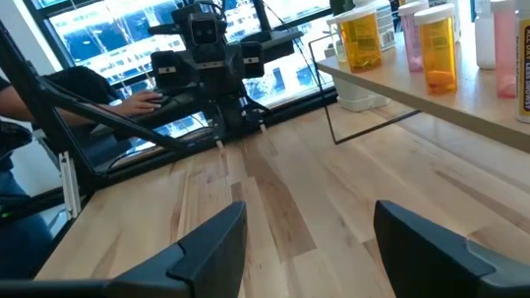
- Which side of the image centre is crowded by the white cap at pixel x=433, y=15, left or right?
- right
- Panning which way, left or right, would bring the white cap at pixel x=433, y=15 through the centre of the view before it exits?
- right
